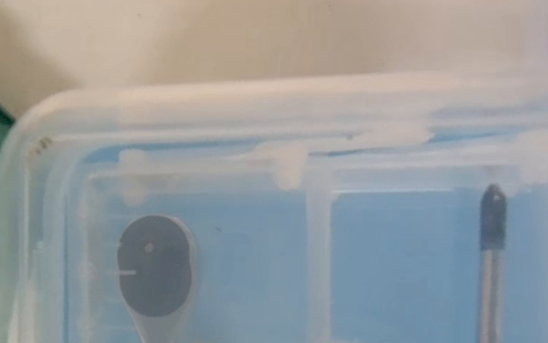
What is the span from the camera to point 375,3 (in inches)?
9.46

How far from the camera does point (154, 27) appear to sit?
23.0 cm

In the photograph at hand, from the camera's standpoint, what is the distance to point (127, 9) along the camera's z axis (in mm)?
231

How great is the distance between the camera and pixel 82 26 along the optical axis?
0.748 feet
